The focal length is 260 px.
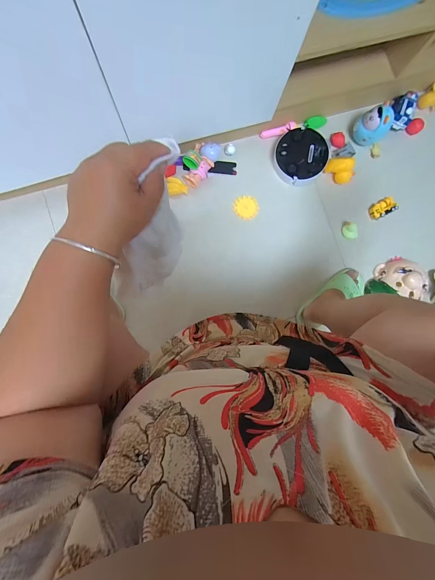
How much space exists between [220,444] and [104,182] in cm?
24.7

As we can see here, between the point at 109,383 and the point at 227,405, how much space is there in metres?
0.19

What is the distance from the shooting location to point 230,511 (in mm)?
177

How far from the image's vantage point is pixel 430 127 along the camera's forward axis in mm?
946

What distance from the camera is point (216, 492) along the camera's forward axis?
0.18m

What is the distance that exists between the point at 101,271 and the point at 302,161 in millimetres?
745

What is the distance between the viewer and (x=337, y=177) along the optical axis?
0.85 m

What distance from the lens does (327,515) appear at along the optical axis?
0.17 meters

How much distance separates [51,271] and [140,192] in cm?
11.2

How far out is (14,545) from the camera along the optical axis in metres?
0.14

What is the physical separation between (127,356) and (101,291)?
0.16 meters

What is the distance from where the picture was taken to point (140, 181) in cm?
25.8

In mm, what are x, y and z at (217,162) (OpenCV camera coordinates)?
(-2, -401, 831)

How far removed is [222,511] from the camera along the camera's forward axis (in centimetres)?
17.4

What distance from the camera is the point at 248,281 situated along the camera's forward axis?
863 mm

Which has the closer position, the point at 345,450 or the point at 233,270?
the point at 345,450

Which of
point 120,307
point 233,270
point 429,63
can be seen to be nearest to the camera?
point 120,307

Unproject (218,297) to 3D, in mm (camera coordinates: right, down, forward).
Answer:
(5, 25, 867)

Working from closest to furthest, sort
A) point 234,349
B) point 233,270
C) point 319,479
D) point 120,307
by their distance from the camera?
point 319,479 < point 234,349 < point 120,307 < point 233,270

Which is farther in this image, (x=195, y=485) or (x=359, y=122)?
(x=359, y=122)

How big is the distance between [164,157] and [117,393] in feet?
0.96

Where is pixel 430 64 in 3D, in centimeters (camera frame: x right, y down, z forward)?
(82.3, -87.4, 101.9)

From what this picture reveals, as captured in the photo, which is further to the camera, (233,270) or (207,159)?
(233,270)
